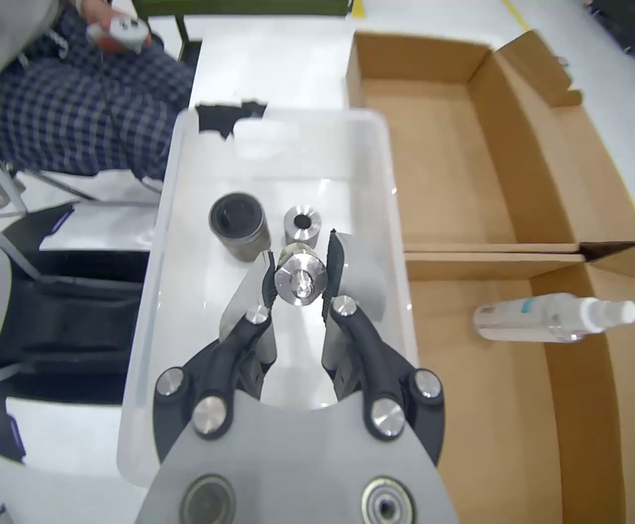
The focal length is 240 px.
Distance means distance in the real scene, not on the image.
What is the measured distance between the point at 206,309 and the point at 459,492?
1.049 feet

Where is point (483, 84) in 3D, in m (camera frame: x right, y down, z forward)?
(0.270, -0.260, 0.336)

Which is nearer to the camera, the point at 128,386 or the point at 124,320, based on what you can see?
the point at 128,386

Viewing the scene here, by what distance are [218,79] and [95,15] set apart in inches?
11.86

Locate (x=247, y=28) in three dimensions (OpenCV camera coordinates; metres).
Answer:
(-0.108, -0.406, 0.404)

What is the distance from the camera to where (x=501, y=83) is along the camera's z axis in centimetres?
30.6

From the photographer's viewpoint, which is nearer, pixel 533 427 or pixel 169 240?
pixel 169 240

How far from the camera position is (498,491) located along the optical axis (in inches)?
8.29

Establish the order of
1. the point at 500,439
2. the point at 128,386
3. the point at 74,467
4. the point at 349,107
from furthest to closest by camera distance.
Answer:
the point at 74,467 > the point at 349,107 > the point at 500,439 > the point at 128,386

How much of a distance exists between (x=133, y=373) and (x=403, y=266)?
0.198m

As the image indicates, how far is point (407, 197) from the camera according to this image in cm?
30.5

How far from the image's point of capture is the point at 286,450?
51 millimetres

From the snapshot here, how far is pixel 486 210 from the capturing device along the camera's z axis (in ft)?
0.994

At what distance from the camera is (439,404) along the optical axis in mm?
64

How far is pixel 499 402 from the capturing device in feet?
0.776

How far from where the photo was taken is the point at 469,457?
0.221 metres

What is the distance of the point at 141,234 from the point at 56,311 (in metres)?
0.253

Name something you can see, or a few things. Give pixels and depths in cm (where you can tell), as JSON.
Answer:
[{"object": "metal cylinder", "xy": [296, 283]}, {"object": "dark ring", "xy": [237, 228]}, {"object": "silver sleeve", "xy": [303, 224], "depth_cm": 24.9}, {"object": "bin", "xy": [393, 197], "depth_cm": 19.8}]
